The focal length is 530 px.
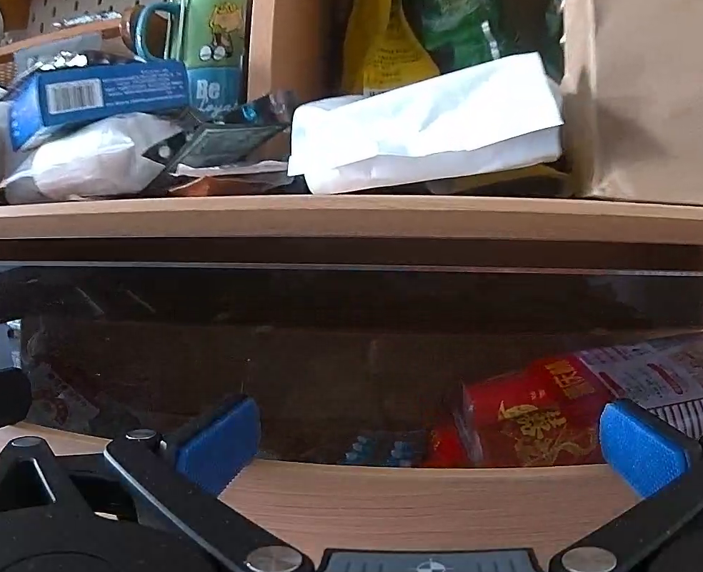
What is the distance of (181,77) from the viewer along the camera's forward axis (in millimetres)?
301

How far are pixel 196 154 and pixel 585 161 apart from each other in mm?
188

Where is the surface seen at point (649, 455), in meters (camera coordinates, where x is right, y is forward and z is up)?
(0.062, 0.096, -0.037)

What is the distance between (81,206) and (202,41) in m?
0.257

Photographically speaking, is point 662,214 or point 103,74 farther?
point 103,74

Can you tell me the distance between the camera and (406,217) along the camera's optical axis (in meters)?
0.183

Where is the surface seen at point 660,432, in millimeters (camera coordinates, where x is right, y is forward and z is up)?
(64, 96, -32)

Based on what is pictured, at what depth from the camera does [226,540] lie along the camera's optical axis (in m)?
0.062

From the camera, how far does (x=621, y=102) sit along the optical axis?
0.180 m

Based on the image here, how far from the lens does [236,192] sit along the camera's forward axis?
259mm

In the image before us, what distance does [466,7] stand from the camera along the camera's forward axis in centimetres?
35.9

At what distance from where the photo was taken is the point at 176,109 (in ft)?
0.983

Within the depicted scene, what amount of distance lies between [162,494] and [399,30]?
0.375m

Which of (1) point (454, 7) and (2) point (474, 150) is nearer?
(2) point (474, 150)

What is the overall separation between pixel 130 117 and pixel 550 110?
0.704 ft

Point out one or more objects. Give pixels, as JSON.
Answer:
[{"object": "open drawer", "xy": [407, 498]}]

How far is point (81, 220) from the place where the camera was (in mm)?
203

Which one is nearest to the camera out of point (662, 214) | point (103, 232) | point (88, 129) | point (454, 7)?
point (662, 214)
